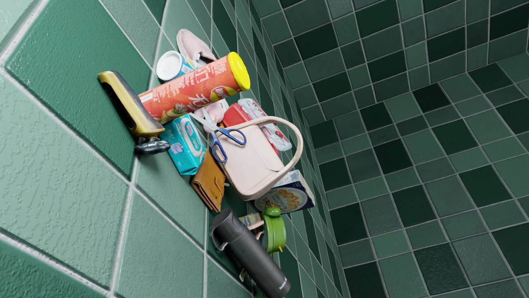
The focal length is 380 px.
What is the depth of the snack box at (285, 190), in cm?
118.8
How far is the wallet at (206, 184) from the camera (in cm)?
90.0
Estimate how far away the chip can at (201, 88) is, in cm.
69.2
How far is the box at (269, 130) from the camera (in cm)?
110.2
